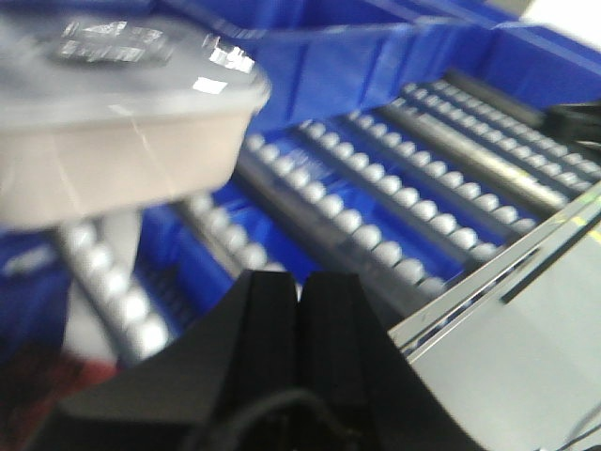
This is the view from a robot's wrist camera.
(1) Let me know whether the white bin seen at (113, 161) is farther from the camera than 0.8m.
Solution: No.
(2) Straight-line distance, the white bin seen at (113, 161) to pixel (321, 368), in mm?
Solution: 400
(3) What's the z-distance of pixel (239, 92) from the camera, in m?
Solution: 0.484
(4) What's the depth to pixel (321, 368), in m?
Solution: 0.084
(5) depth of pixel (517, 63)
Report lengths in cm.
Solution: 112.2
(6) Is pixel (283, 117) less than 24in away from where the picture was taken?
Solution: No.
